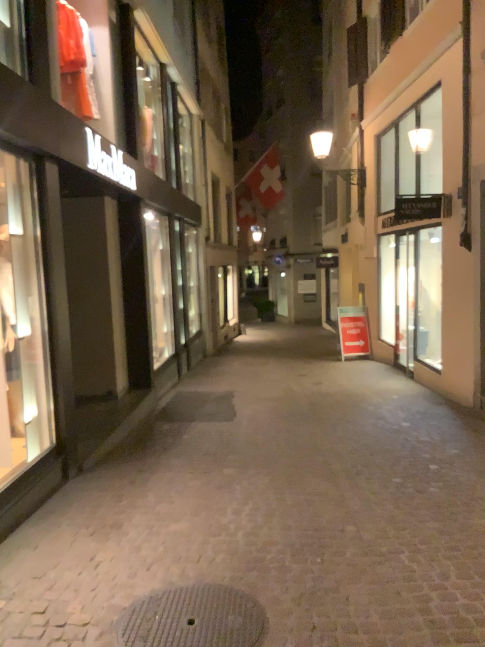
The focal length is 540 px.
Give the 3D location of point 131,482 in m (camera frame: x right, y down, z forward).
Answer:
(-0.89, 1.34, 4.38)

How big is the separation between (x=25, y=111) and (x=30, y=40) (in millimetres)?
804

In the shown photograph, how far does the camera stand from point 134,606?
2.70 metres

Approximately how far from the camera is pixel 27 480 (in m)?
3.82

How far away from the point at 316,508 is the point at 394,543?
2.22 feet

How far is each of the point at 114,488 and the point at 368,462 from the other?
2175 mm

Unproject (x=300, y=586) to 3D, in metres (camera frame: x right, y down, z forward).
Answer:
(0.31, 1.42, 2.86)

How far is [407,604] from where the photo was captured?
8.83 ft

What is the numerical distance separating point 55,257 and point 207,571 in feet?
8.81

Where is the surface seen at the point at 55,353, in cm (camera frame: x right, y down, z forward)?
(-152, 31, 445)

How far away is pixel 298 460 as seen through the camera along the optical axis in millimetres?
4891

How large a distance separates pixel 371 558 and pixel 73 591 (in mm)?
1653

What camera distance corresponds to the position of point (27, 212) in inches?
161

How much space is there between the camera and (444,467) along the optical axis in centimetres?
453

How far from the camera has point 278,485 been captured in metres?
4.29

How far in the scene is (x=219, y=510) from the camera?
382 centimetres

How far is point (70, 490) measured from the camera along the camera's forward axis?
4180 millimetres
